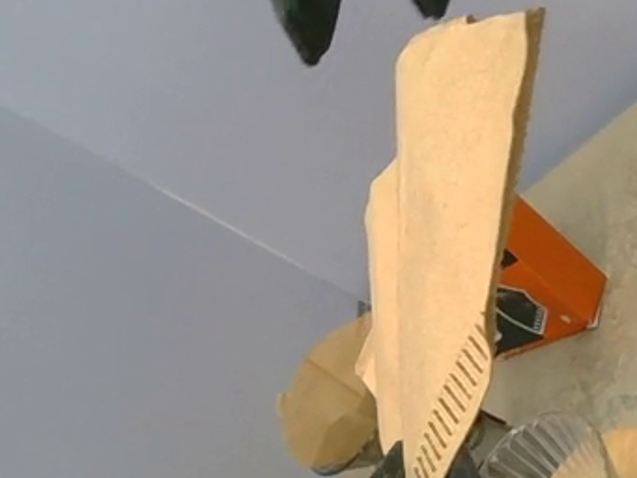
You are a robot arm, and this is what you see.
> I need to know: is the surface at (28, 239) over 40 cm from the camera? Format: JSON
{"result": true}
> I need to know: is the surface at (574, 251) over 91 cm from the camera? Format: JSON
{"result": false}
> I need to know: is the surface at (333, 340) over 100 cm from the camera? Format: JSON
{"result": false}
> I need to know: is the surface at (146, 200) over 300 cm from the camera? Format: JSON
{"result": false}
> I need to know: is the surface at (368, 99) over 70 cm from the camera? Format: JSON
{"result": true}
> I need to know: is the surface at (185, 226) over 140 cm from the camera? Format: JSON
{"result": false}
